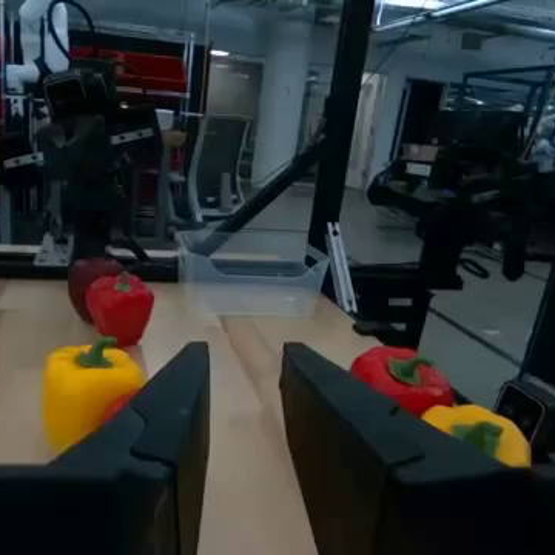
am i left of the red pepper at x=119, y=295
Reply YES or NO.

NO

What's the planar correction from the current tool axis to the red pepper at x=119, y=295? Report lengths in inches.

left by 4.0 in, down by 5.3 in

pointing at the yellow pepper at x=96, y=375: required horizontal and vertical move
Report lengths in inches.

left by 3.4 in, down by 4.8 in

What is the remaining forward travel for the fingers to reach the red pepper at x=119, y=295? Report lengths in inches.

15.1 in

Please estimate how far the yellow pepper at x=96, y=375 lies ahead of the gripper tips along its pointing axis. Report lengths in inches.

7.9 in

